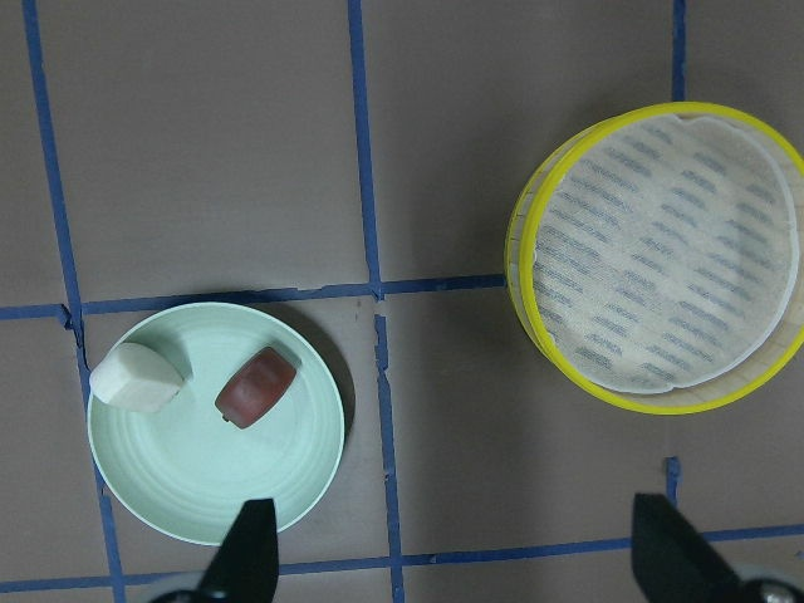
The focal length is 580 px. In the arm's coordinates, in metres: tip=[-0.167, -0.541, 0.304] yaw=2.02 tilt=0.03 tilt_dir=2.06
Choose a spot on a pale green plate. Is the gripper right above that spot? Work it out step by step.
Pale green plate: pixel (180, 465)
Where the gripper would land: (411, 330)
Gap right in the image ≈ -0.193 m
Gap up in the image ≈ -0.108 m
Image right, in the arm's axes = (cos(yaw), sin(yaw)) = (cos(2.02), sin(2.02)) = (-0.434, 0.901)
Image up, in the arm's axes = (-sin(yaw), cos(yaw)) = (-0.901, -0.434)
Move = gap right × image right + gap up × image up = -0.193 × (-0.434, 0.901) + (-0.108) × (-0.901, -0.434) = (0.181, -0.127) m
New position = tip + move = (-0.167, -0.541) + (0.181, -0.127) = (0.014, -0.668) m
Distance to move = √(0.181² + (-0.127)²) = 0.221 m
Lined up (within 0.02 m)? 0.221 ≥ 0.02, so no
